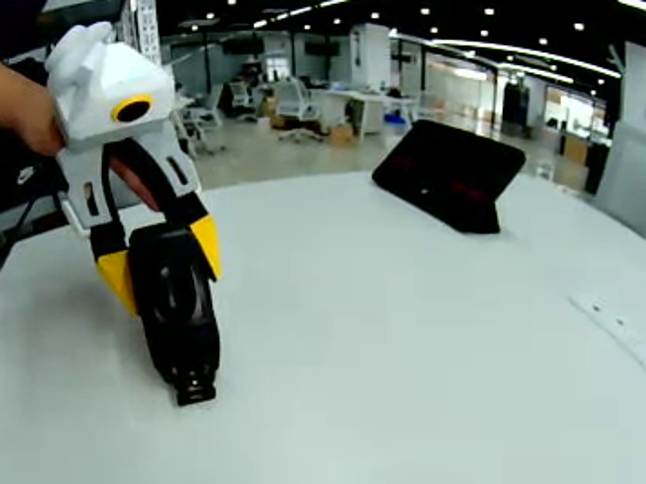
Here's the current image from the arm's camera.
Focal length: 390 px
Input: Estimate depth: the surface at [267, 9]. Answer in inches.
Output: Its depth is about 202.8 inches.
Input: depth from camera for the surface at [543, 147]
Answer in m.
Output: Estimated at 4.797 metres.
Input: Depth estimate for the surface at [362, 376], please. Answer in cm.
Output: Close to 23.5 centimetres.
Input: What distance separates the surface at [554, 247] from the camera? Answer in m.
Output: Close to 0.469 metres.
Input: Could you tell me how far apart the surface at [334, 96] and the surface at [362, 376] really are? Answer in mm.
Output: About 5047 millimetres.
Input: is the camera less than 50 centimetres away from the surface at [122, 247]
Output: Yep.
